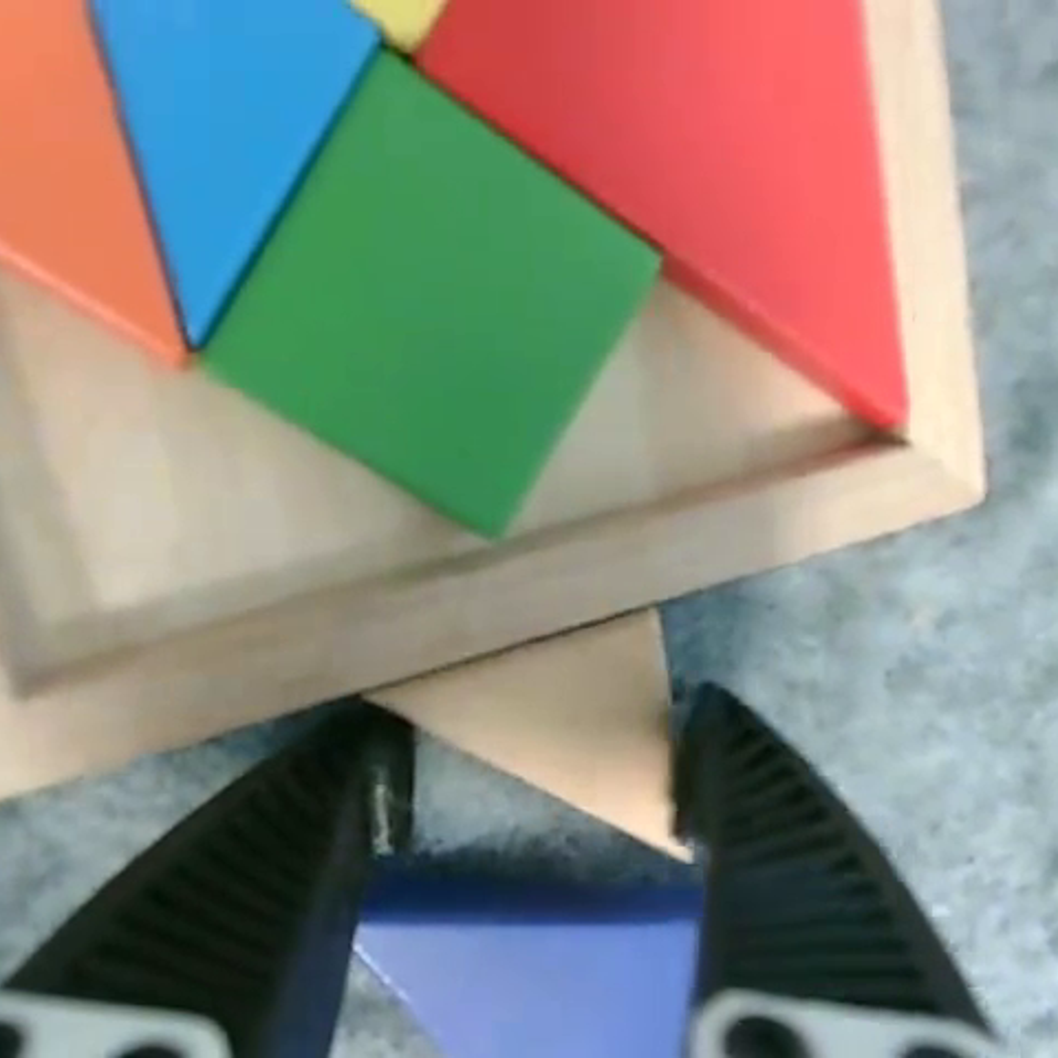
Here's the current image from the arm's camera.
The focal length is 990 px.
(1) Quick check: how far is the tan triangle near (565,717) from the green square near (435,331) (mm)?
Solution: 47 millimetres
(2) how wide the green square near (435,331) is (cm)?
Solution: 3.4 centimetres
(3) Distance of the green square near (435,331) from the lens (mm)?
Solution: 98 millimetres
